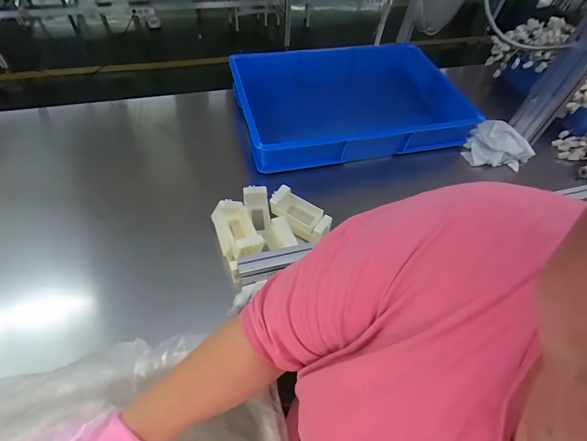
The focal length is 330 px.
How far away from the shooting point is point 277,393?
402 millimetres

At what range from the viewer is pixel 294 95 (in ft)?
4.21

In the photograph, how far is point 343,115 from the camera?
4.017 feet

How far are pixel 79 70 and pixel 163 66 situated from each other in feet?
1.84

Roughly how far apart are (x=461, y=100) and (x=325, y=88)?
17.82 inches

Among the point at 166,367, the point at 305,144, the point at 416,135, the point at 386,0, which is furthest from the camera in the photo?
the point at 386,0

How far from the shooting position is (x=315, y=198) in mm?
902

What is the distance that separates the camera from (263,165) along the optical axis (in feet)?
2.67

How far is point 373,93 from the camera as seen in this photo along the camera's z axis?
1114 millimetres

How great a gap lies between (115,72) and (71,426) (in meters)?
2.58

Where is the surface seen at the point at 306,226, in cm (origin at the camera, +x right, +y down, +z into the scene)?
(2.8, 1.3, 69.9)

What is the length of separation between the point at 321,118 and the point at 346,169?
487mm

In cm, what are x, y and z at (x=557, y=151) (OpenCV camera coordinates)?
(73.2, -19.2, 92.6)

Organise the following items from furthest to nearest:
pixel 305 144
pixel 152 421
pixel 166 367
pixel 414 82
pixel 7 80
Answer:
pixel 7 80 → pixel 414 82 → pixel 305 144 → pixel 166 367 → pixel 152 421

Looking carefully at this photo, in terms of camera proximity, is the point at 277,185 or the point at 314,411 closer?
the point at 314,411

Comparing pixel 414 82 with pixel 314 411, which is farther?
pixel 414 82

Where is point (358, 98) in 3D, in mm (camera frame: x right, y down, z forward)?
(229, -429, 1172)

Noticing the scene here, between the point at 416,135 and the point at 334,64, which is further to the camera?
the point at 334,64

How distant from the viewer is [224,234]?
2.143 feet

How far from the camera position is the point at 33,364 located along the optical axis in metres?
1.68

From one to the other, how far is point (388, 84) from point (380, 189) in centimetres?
36.8

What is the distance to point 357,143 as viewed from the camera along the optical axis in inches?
31.82

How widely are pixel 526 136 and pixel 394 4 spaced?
2.03 meters
